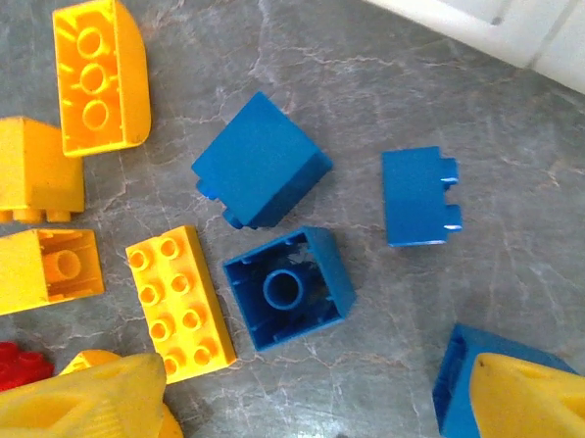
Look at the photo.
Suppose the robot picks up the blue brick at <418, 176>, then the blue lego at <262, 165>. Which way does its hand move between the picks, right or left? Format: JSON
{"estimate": "left"}
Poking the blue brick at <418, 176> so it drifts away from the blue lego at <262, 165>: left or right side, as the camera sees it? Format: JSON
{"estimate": "left"}
